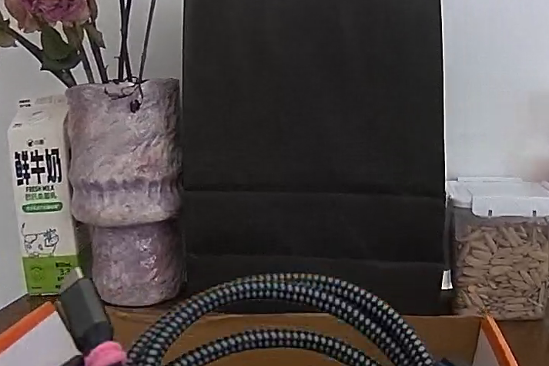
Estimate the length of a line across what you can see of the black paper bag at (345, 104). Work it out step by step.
True size ≈ 25.1 cm
Endpoints: (182, 104), (443, 104)
Size in the image = 443 − 182 = 261 px
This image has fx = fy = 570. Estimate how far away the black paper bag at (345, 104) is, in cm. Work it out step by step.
Depth = focal length × true size / size in the image = 570 × 25.1 / 261 = 54.8 cm
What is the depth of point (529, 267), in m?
0.515
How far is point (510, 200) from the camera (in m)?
0.503
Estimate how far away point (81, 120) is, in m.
0.575
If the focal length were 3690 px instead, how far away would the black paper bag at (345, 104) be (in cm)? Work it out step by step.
Depth = focal length × true size / size in the image = 3690 × 25.1 / 261 = 354.9 cm
